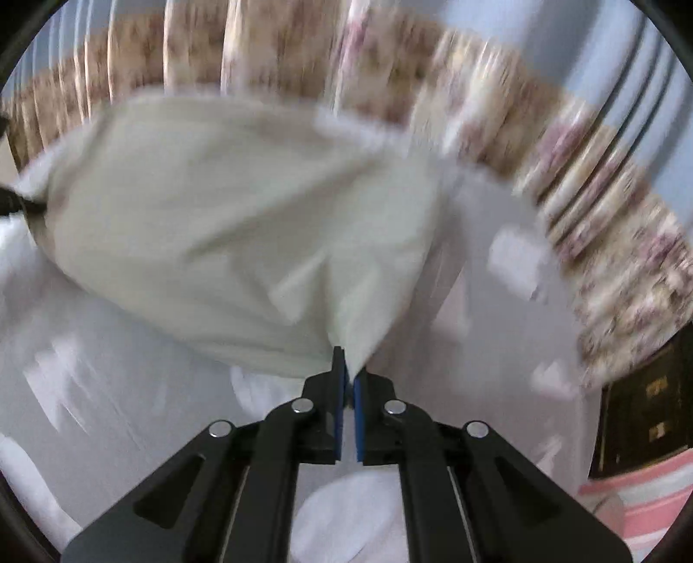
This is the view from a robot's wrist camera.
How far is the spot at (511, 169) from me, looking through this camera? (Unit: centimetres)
48.8 centimeters
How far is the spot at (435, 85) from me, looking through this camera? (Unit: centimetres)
40.1 centimeters
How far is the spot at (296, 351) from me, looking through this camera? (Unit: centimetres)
15.7 centimeters
